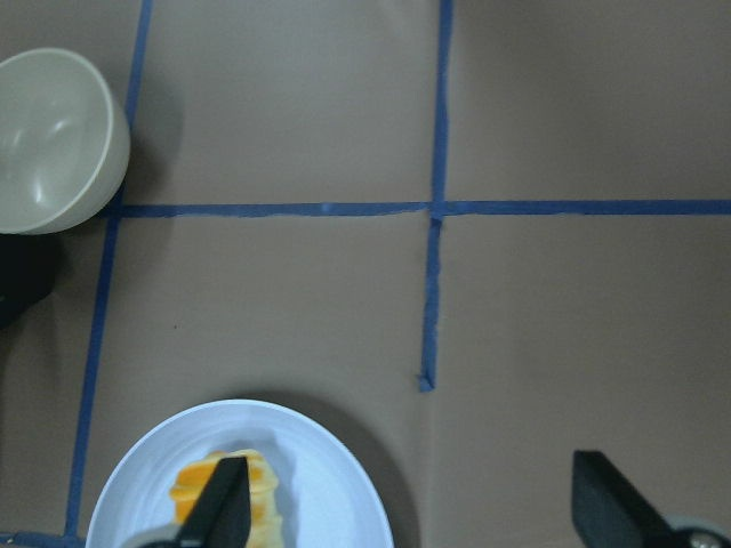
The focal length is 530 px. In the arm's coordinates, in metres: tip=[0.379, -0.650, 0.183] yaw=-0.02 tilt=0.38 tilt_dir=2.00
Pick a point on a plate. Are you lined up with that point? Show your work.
Plate: at (328, 502)
Going straight down, the gripper lands at: (439, 435)
Offset right in the picture ~ -0.072 m
Offset up in the picture ~ -0.040 m
Picture right, in the arm's axes = (cos(yaw), sin(yaw)) = (cos(-0.02), sin(-0.02)) = (1.000, -0.020)
Picture up, in the arm's axes = (-sin(yaw), cos(yaw)) = (0.020, 1.000)
Move = offset right * picture right + offset up * picture up = -0.072 * (1.000, -0.020) + (-0.040) * (0.020, 1.000) = (-0.073, -0.039) m
New position = tip + move = (0.379, -0.650) + (-0.073, -0.039) = (0.306, -0.689) m
Distance to move = sqrt((-0.073)**2 + (-0.039)**2) = 0.083 m
Lined up (within 0.02 m)? 0.083 >= 0.02, so no
